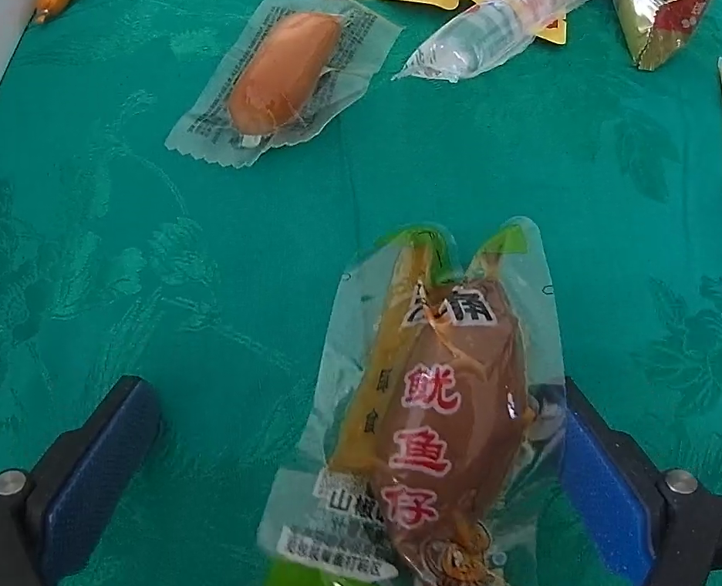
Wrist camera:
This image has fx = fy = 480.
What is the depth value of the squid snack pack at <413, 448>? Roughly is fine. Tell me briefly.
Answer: Maybe 4 in.
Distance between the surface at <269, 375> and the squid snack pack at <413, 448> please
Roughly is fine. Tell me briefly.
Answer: approx 2 in
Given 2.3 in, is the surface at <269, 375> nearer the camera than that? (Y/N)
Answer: N.
